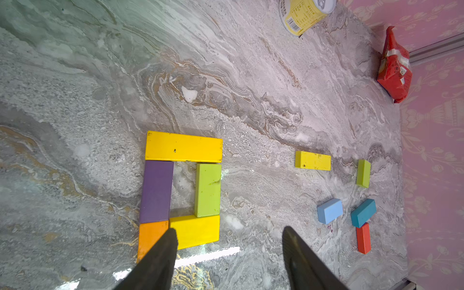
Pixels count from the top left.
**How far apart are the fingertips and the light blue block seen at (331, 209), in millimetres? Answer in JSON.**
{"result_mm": 310}

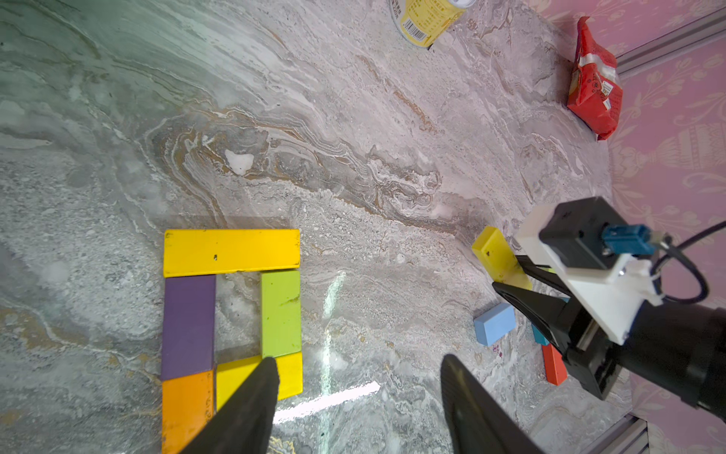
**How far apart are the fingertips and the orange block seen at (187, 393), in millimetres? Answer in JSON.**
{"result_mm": 145}

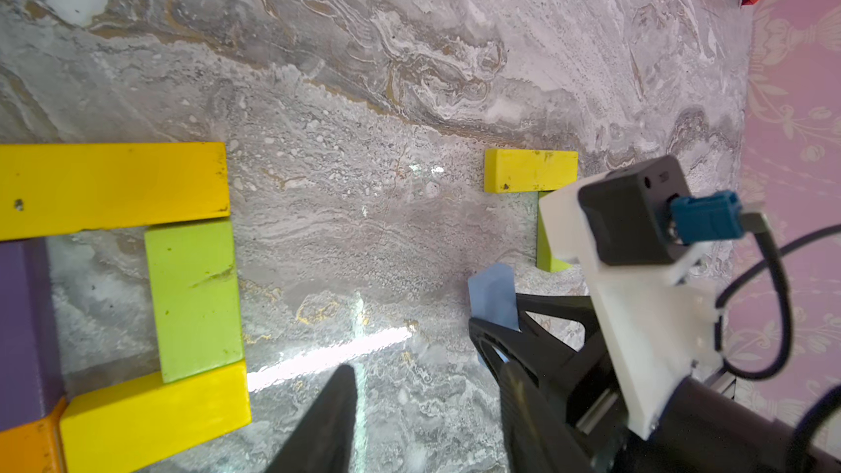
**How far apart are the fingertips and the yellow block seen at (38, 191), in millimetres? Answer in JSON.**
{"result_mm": 143}

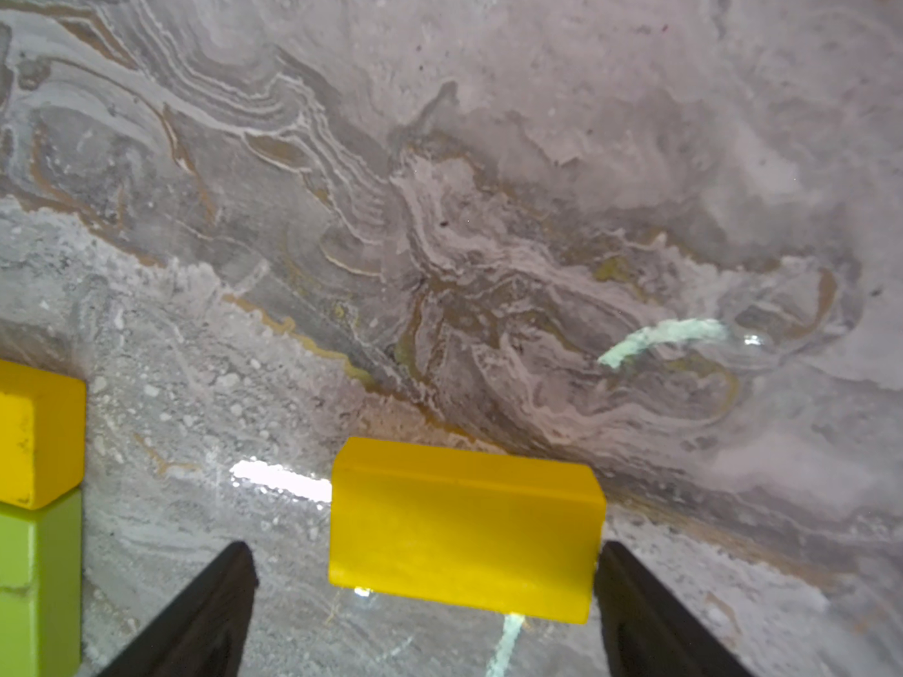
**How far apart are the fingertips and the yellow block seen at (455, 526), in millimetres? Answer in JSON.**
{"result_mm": 11}

